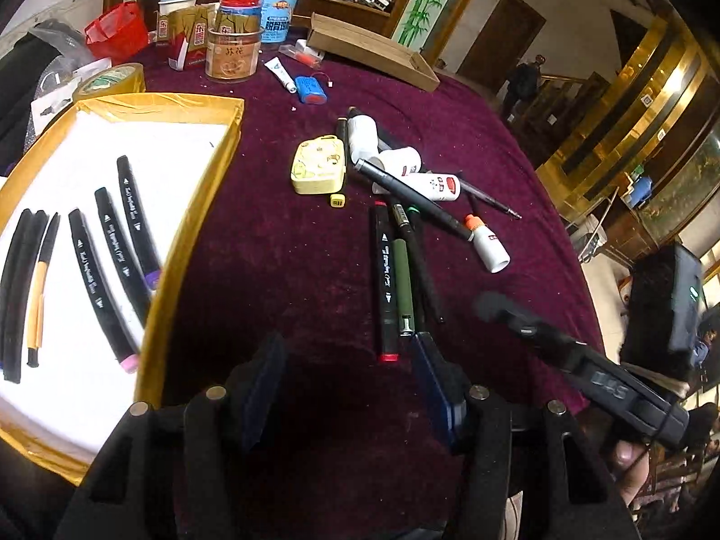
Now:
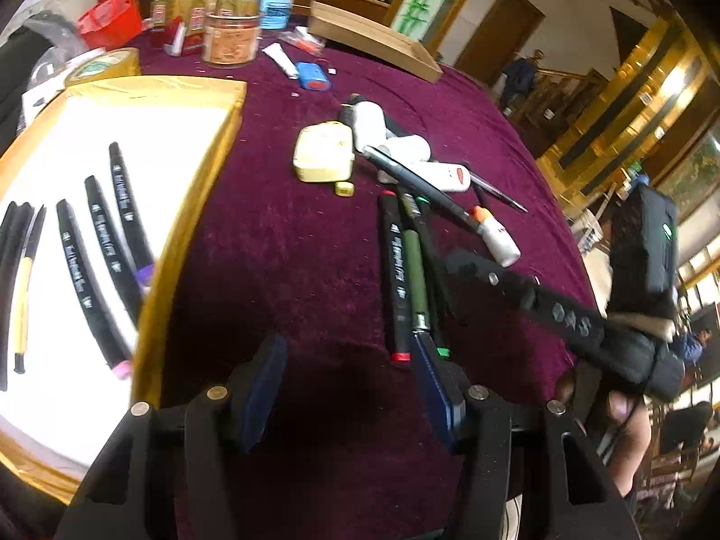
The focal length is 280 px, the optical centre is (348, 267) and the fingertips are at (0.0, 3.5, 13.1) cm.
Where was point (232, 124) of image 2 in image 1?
[232, 140]
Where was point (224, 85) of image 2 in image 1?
[224, 102]
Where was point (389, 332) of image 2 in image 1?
[377, 335]
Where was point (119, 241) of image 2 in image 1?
[128, 249]
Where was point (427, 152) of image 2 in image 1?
[418, 163]
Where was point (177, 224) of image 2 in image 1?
[180, 234]
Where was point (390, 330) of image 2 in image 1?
[378, 332]
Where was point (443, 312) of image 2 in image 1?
[429, 316]
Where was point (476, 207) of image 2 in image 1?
[468, 215]
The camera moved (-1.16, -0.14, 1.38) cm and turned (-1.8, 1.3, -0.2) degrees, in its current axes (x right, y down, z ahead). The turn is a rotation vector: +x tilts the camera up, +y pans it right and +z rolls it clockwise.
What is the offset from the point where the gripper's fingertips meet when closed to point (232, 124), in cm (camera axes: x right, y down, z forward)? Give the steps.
Same point in image 1: (232, 140)
Lens distortion: too large to triangulate
Depth by eye ≈ 19.3 cm
Right of the camera ≈ -9.5 cm
Down from the camera ≈ -11.7 cm
Offset = (right, down, depth) − fingertips = (-9.5, -11.7, 19.3) − (0.0, 3.5, 13.1) = (-9.5, -15.2, 6.2) cm
Between the fingers? no
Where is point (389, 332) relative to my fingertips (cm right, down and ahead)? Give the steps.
Same point in image 1: (377, 335)
Lens distortion: small
With the camera's turn undone = (377, 335) rotated by (1.8, -1.3, 0.2) degrees = (370, 326)
Disparity in x = 370 − 389 = -19 px
Pixels from centre = 370 − 348 = 22 px
Depth = (focal length × move right − pixels from centre × move ahead) / disparity = (280 × (-1.16) − 22 × 1.38) / (-19) = (-324.8 − 30.36) / (-19) = -355.16 / (-19) = 18.7 cm
Right of the camera ≈ 2.8 cm
Down from the camera ≈ 4.5 cm
Offset = (right, down, depth) − fingertips = (2.8, 4.5, 18.7) − (0.0, 3.5, 13.1) = (2.8, 1.0, 5.6) cm
Between the fingers? no
